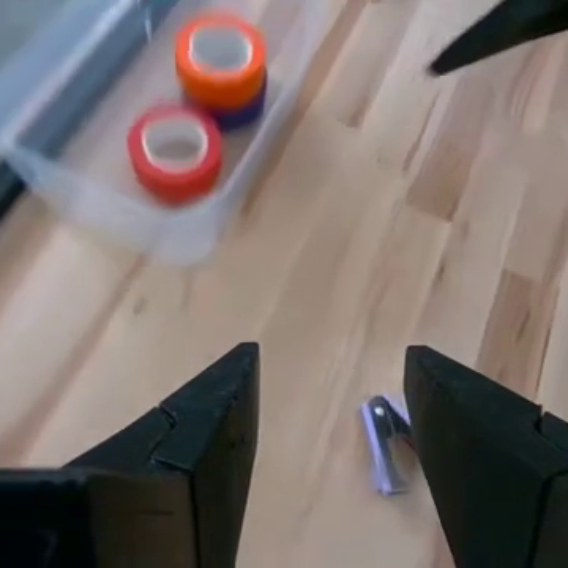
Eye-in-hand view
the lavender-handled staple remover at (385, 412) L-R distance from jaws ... 5 centimetres to the right
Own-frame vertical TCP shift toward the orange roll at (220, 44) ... up
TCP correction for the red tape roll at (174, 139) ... 9 centimetres to the left; 3 centimetres up
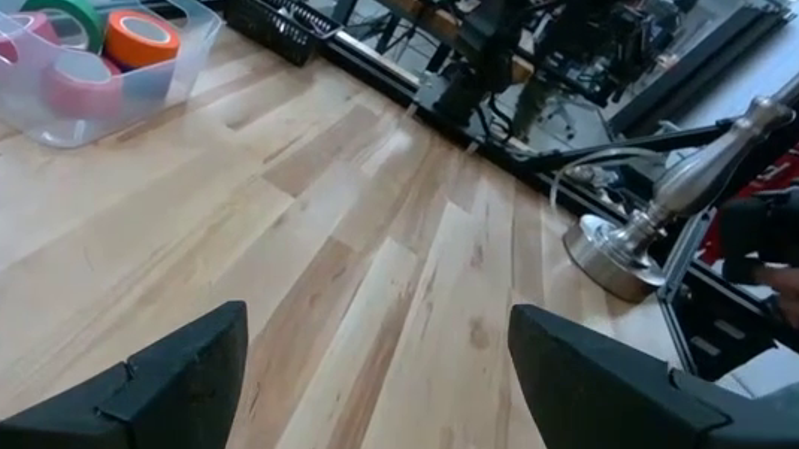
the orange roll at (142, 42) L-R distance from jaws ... 18 centimetres to the left
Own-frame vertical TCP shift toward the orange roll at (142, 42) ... up
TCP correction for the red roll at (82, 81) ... 18 centimetres to the left; 5 centimetres up
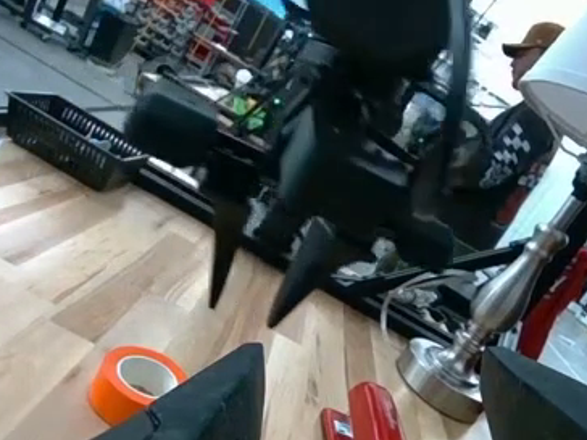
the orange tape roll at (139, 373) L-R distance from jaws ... 14 centimetres to the left
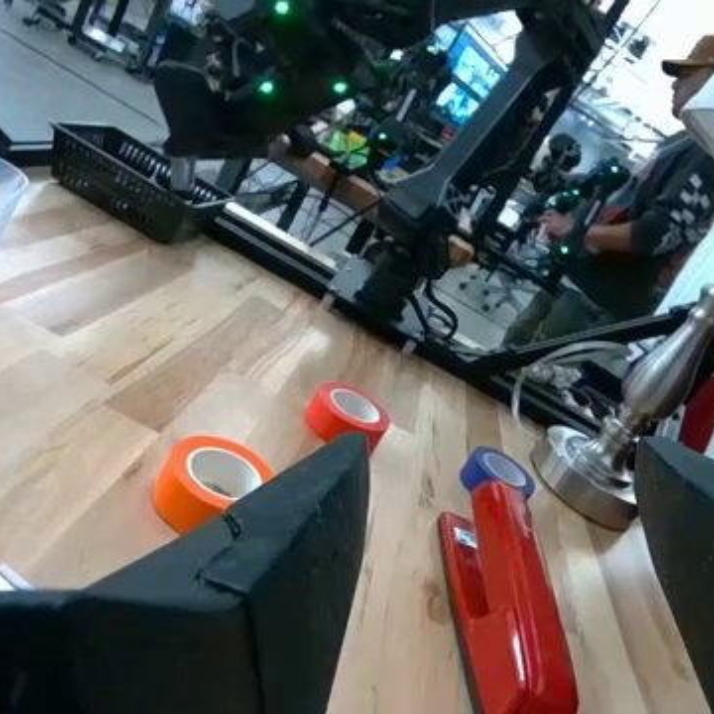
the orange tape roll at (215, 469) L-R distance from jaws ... 14 centimetres to the left
